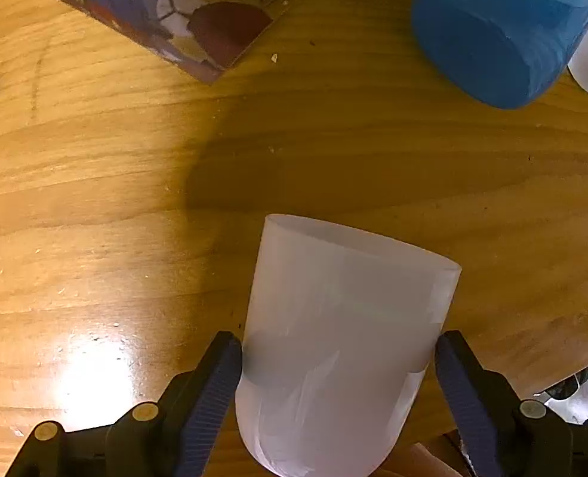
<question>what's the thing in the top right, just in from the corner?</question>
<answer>a blue plastic cup</answer>
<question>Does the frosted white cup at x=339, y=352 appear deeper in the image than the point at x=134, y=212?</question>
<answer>No</answer>
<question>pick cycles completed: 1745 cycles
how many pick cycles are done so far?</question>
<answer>1745 pick cycles have been completed.</answer>
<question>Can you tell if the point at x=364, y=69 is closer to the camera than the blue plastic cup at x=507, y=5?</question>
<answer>No</answer>
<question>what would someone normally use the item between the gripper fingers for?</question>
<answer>It's normally used for holding drinks.</answer>
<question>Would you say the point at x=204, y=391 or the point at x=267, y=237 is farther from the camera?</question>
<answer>point at x=267, y=237</answer>
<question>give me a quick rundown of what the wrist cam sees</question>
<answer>A pale, translucent-looking cup is between two black gripper fingers over a shiny wood-grain surface. A blue rounded object is at the top right and the corner of a patterned item pokes in at the top left. There's a bright glare spot on the wood at the lower left.</answer>
